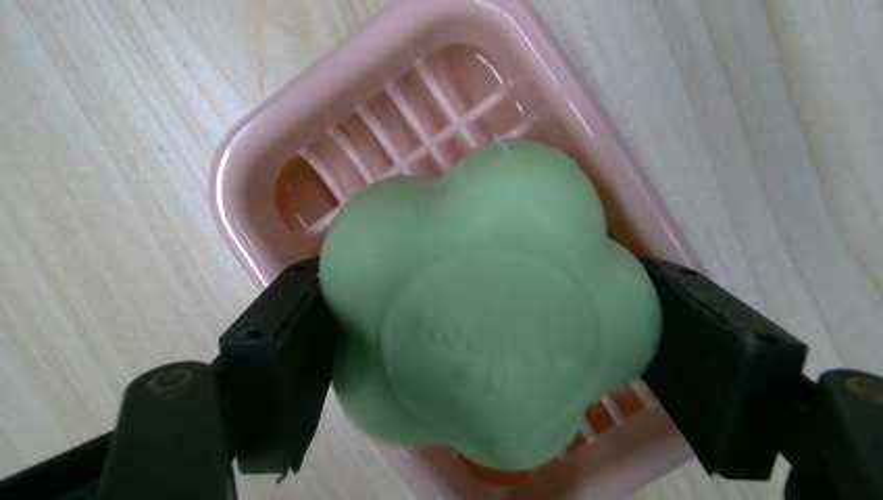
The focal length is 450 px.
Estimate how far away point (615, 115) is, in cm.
12.5
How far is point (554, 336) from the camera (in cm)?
7.0
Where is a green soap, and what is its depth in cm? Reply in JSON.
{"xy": [494, 303], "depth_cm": 7.0}
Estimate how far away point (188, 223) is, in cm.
13.7
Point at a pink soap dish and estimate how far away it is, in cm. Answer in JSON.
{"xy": [452, 76], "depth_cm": 11.0}
